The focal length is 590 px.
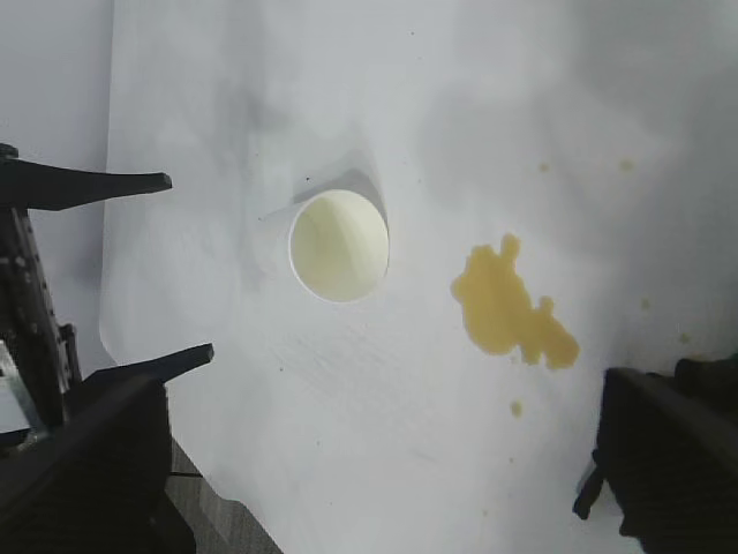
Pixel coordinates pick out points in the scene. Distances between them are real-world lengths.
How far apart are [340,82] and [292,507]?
32.5cm

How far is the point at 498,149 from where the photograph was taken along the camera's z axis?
31.3 centimetres

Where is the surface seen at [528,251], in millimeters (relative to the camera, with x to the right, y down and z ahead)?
(79, -6, 300)

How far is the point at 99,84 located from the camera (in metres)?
0.761

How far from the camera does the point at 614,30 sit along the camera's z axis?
0.875 ft

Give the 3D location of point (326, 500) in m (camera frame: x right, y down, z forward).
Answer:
(-0.034, 0.173, 0.434)

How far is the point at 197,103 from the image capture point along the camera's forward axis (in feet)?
1.854

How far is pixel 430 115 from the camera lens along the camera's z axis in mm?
348

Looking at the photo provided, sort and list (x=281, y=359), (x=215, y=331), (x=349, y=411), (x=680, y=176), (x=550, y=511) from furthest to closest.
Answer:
1. (x=215, y=331)
2. (x=281, y=359)
3. (x=349, y=411)
4. (x=550, y=511)
5. (x=680, y=176)

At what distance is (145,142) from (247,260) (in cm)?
24.7

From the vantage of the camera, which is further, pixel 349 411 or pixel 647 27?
pixel 349 411

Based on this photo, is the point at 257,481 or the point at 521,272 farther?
the point at 257,481

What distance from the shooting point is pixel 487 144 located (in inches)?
12.53

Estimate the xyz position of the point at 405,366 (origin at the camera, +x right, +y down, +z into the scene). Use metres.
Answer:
(0.020, 0.064, 0.369)

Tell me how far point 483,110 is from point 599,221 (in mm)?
90

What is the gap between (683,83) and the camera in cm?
24.6

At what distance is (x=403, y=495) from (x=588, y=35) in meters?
0.282

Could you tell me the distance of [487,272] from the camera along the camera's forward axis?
32.0 cm

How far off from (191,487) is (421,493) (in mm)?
2079

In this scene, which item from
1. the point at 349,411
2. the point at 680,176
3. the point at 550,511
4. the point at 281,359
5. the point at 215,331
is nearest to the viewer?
the point at 680,176

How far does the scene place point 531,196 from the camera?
299mm

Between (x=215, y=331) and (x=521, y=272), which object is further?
(x=215, y=331)
